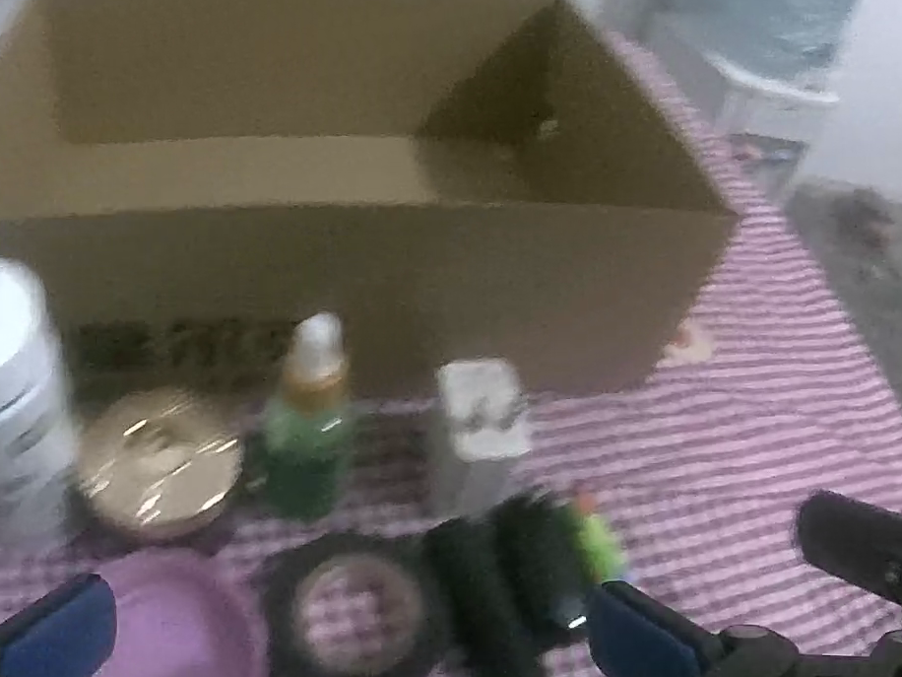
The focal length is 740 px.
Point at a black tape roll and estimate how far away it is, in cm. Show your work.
Position in the image: (374, 561)
Edge pixels: (270, 632), (447, 610)
Size in pixels = √((447 - 270)² + (632 - 610)²) = 178 px
Actual size ≈ 6.1 cm
Depth = focal length × actual size / size in pixels = 740 × 6.1 / 178 = 25.4 cm
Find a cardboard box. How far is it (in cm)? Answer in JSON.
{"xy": [210, 160], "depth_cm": 40.1}
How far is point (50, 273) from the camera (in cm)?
22.5
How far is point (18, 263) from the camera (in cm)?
21.8
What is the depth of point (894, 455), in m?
0.328
